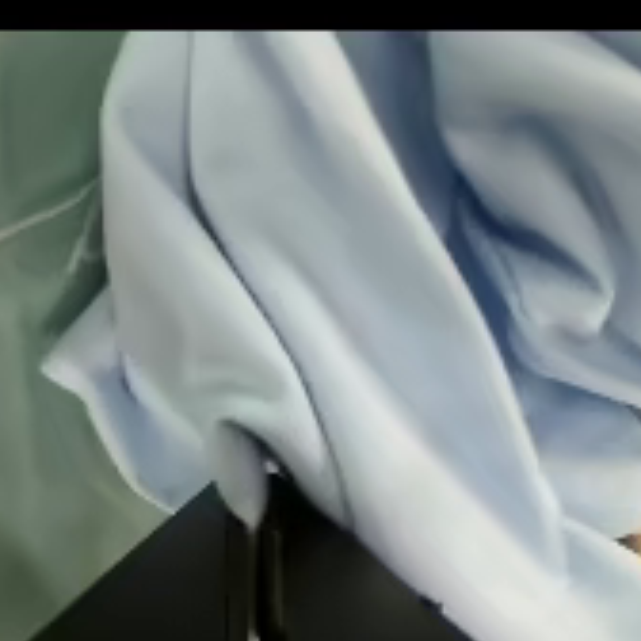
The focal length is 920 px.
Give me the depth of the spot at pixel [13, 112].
14.6 cm
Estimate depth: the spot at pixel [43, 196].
15.8 cm
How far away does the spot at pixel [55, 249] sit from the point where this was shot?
16.5 cm
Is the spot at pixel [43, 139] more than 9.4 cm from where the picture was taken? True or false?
True
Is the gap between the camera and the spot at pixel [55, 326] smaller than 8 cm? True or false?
False
